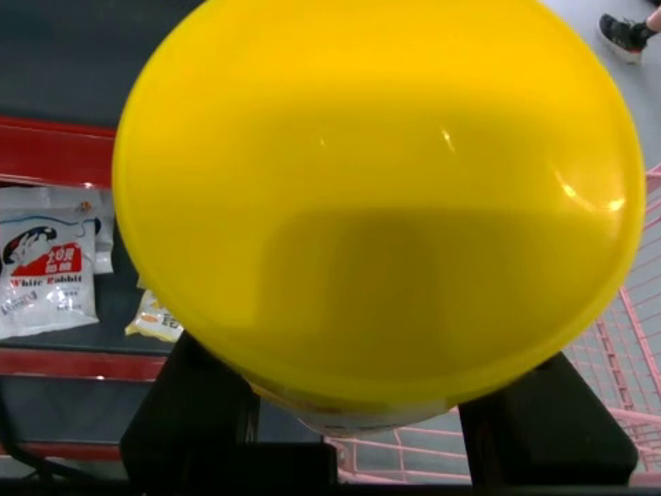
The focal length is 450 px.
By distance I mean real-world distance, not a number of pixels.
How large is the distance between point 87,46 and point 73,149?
0.09m

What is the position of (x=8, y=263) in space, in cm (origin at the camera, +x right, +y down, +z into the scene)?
(-44.2, 2.2, 59.7)

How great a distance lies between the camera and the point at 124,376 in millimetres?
621

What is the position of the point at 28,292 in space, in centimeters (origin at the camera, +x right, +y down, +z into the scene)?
(-41.2, 6.1, 59.3)

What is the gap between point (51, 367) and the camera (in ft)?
1.97

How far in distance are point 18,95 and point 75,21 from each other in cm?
9.0

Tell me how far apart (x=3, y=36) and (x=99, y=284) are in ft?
1.37

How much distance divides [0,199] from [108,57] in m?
0.46

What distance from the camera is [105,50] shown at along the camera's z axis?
30.7 centimetres

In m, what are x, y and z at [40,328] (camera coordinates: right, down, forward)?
(-0.392, 0.109, 0.589)

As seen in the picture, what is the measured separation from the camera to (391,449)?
1051 millimetres

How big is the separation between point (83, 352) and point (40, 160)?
1.361 ft

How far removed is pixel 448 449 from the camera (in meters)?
1.09

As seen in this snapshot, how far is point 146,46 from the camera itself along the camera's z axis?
31.7cm

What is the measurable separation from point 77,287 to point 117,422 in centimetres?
45.5

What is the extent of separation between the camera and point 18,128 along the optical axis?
259mm

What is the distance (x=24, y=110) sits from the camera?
261 millimetres

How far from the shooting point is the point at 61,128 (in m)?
0.26
